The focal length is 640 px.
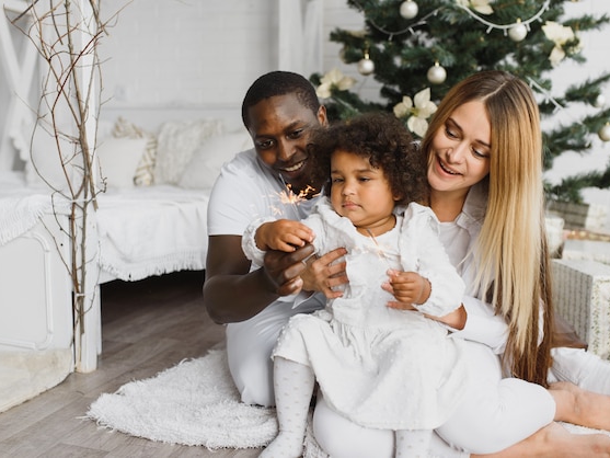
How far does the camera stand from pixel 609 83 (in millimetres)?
3526

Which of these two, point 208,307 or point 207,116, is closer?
point 208,307

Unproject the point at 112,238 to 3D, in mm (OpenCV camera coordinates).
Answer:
(-668, 32, 2205)

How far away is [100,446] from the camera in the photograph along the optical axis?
4.64 feet

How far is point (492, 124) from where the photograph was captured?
56.0 inches

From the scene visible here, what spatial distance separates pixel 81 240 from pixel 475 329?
1.16 m

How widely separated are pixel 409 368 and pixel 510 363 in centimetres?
40

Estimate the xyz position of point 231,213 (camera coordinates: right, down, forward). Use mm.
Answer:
(-181, -39, 1575)

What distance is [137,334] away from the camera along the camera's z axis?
2328mm

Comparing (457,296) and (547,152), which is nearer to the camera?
(457,296)

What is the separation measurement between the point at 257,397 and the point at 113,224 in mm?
980

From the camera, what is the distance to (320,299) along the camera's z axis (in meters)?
1.73

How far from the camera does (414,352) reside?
1232 millimetres

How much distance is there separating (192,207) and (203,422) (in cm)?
135

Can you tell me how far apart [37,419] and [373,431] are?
2.83 ft

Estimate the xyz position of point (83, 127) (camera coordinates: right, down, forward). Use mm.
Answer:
(-645, -295, 1855)

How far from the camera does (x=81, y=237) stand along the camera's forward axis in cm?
189

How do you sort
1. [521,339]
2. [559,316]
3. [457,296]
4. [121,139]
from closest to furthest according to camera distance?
[457,296] → [521,339] → [559,316] → [121,139]

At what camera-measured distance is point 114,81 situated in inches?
161

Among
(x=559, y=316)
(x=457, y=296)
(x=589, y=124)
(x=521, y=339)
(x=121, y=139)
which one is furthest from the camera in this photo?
(x=121, y=139)

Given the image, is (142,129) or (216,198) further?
(142,129)

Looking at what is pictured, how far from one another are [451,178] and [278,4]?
232cm

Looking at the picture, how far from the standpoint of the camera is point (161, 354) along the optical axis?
2095mm
